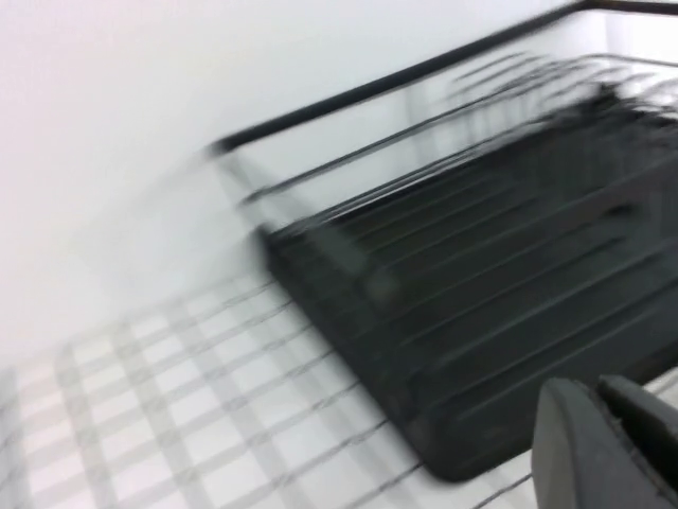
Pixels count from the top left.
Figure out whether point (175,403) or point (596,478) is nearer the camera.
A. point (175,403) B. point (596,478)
B.
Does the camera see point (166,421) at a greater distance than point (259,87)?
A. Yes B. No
B.
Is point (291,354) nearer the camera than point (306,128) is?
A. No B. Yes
B.
